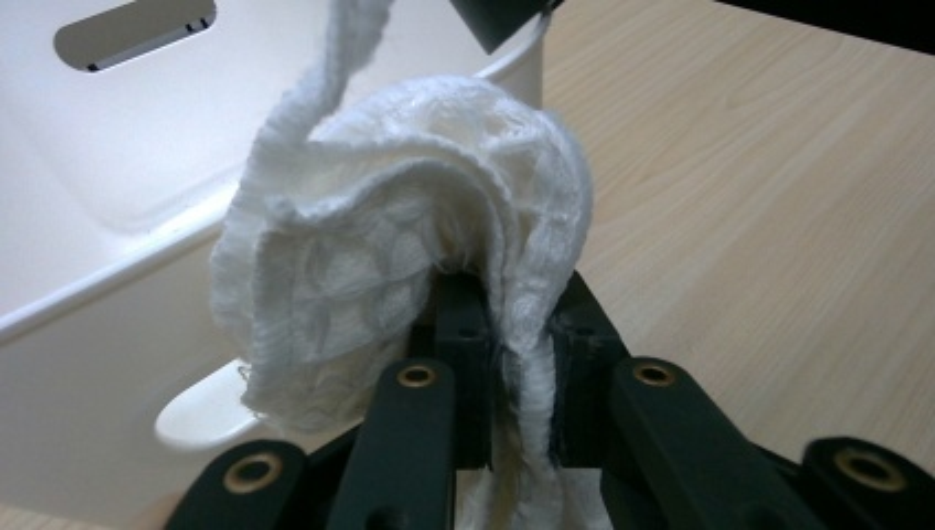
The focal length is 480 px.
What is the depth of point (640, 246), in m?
0.250
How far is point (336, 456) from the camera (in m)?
0.066
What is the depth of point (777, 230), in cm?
24.5
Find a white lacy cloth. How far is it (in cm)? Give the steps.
Location: (433, 182)
Edge pixels: (213, 277), (576, 258)
Apparent span = sqrt((576 - 213)^2 + (277 - 258)^2) = 363 px
Real span: about 6.5 cm
Distance from the camera = focal length * real span / apparent span = 480 * 6.5 / 363 = 8.6 cm
